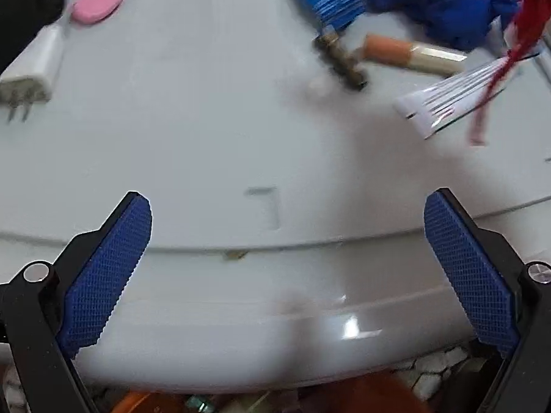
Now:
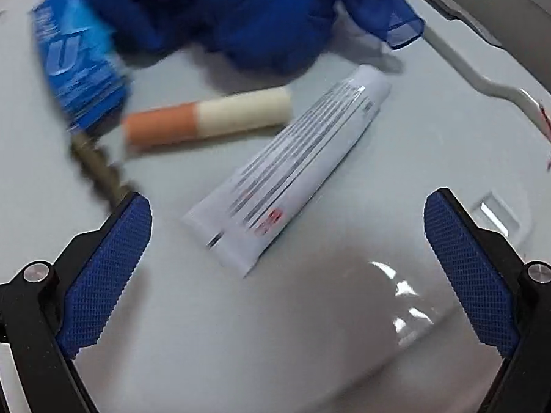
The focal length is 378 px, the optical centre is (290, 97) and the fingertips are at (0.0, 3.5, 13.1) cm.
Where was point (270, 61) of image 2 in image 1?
[453, 38]
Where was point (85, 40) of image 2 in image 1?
out of view
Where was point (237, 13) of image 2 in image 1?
[445, 2]
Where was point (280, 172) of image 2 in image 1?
[452, 93]
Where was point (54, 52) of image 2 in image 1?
out of view
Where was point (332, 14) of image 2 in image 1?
[489, 26]
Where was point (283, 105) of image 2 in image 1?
[456, 64]
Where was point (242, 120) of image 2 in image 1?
[432, 63]
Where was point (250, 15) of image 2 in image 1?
[451, 6]
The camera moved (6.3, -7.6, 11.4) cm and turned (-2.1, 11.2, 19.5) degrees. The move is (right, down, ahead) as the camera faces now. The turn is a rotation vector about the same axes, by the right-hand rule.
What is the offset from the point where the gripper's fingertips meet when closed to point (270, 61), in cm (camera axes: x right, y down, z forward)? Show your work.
Match in image 1: (453, 38)
Lens distortion: too large to triangulate
Depth by eye ≈ 19.6 cm
Right of the camera = (x − centre x) × depth ÷ focal length = (270 − 290) × 19.6 ÷ 378 = -1.0 cm
Down from the camera = (y − centre y) × depth ÷ focal length = (61 − 97) × 19.6 ÷ 378 = -1.9 cm
From the fingertips = (right, down, depth) − fingertips = (-1.0, -1.9, 19.6) − (0.0, 3.5, 13.1) = (-1.0, -5.4, 6.5) cm
Between the fingers? no
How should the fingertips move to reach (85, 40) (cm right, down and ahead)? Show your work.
Match in image 1: out of view, so can't triangulate
Depth by eye ≈ 18.6 cm
Right of the camera ≈ -11.4 cm
Down from the camera ≈ -3.2 cm
From the fingertips = (right, down, depth) − fingertips = (-11.4, -3.2, 18.6) − (0.0, 3.5, 13.1) = (-11.4, -6.7, 5.5) cm
Between the fingers? no
